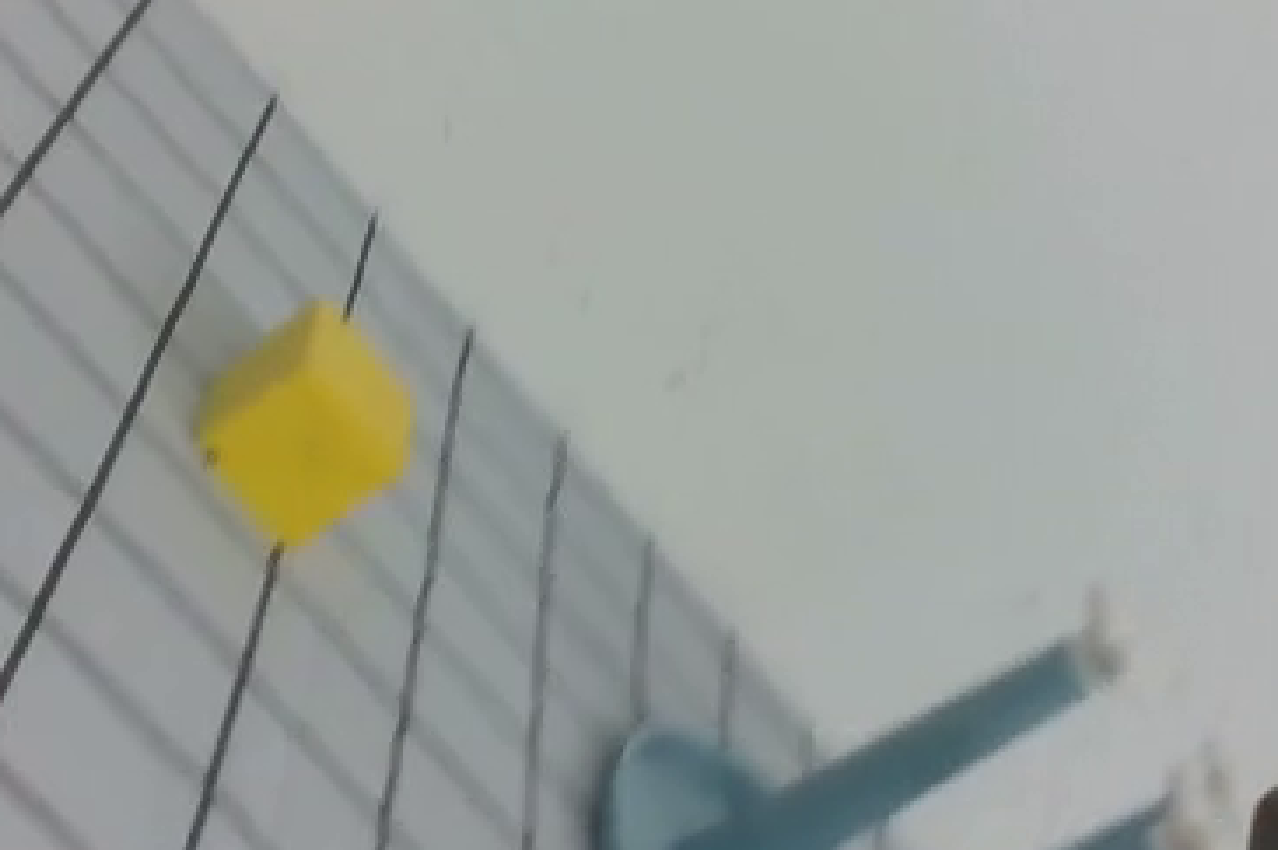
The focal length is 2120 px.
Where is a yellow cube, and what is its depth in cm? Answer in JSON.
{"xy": [306, 421], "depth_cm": 47.6}
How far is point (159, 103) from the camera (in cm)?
57.9
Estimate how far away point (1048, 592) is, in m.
0.764
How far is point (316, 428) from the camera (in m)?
0.477
